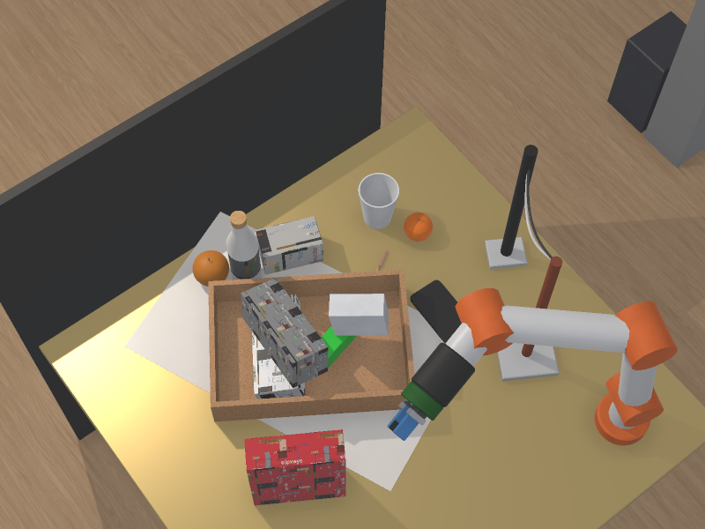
(1) Say the depth of the surface at (x=478, y=497). Give it in m.
Solution: 2.22 m
(2) Please determine how far apart the bottle located at (x=242, y=249) and the box located at (x=285, y=332) are. Give it in m.
Solution: 0.18 m
(3) How far off is the cup located at (x=378, y=196) from the surface at (x=283, y=502), in m?
Solution: 0.66 m
(4) Say the depth of the bottle located at (x=242, y=249). Give it in m.
Solution: 2.28 m
(5) what is distance between the surface at (x=208, y=443) and the surface at (x=478, y=497)
Give it in m.
Solution: 0.51 m
(6) Camera distance of the box located at (x=285, y=332), in m?
Solution: 2.23 m
(7) The cup located at (x=378, y=196) — depth, in m?
Solution: 2.48 m
(8) Check: the surface at (x=283, y=502) nearer than 1.6 m to camera?
Solution: no
